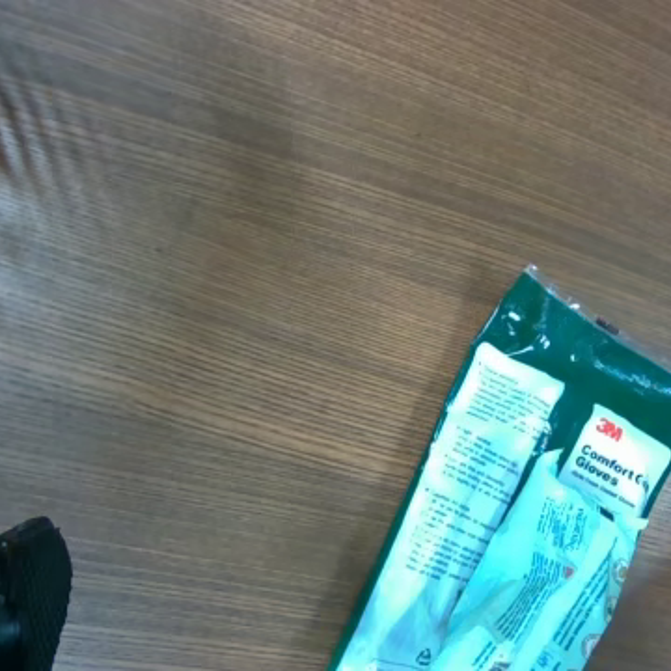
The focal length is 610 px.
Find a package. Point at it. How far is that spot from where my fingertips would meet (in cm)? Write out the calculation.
Where the fingertips would meet: at (405, 551), depth ≈ 9.5 cm
Package: at (491, 593), depth ≈ 28.2 cm
Forward = object depth - fingertip depth = 28.2 - 9.5 = 18.7 cm
Right of the fingertips ≈ 3.8 cm
Down from the fingertips ≈ 8.6 cm
Total distance = √(forward² + right² + down²) = √(18.7² + 3.8² + 8.6²) = 20.9 cm
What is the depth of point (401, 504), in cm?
29.4
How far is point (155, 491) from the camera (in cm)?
27.0
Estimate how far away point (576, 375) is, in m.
0.316
